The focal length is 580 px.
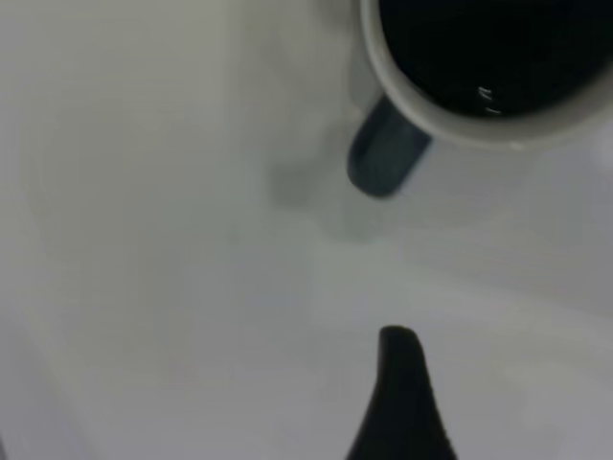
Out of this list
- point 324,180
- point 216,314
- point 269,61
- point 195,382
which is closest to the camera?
point 269,61

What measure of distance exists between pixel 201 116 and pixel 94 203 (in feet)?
0.27

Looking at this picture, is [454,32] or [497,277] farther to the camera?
[497,277]

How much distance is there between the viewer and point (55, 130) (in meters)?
0.30

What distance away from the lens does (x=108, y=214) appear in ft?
1.06

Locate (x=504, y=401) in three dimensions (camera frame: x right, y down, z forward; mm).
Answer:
(107, 92, 330)

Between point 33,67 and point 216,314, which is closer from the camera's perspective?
point 33,67

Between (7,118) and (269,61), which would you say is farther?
(7,118)

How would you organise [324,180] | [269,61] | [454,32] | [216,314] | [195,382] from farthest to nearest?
[195,382], [216,314], [324,180], [269,61], [454,32]

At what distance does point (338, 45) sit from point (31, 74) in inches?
6.08

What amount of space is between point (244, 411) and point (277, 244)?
4.80 inches

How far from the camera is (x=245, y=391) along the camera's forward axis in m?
0.36

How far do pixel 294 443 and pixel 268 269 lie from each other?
0.411ft

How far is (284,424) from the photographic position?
36.7cm

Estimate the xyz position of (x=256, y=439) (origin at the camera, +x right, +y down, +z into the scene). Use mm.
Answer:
(-36, 130, 378)

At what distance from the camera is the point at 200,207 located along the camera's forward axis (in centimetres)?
31.0

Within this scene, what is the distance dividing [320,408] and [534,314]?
0.14 metres

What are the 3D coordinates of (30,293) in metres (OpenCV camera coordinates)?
(-0.170, 0.034, 0.356)

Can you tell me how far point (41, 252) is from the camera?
0.34 m

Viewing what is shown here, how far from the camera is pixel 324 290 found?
0.32 metres

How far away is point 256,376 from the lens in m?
0.35

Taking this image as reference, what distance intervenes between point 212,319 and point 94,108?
0.431 ft

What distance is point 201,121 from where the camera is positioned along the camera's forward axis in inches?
11.40
